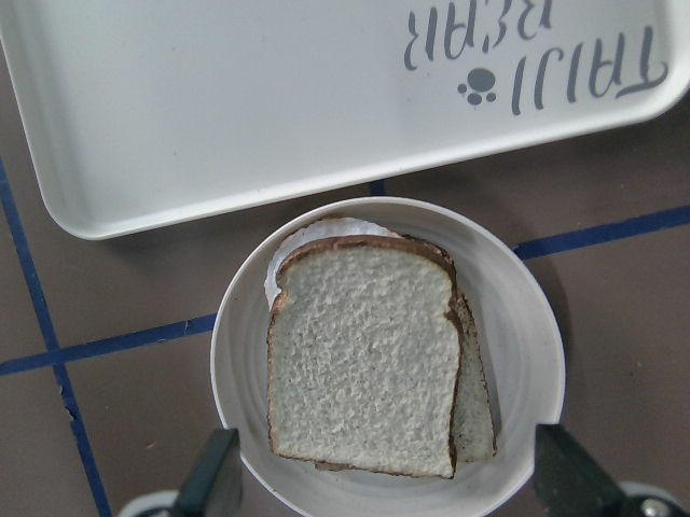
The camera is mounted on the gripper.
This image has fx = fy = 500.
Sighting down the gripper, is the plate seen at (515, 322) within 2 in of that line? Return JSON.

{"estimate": false}

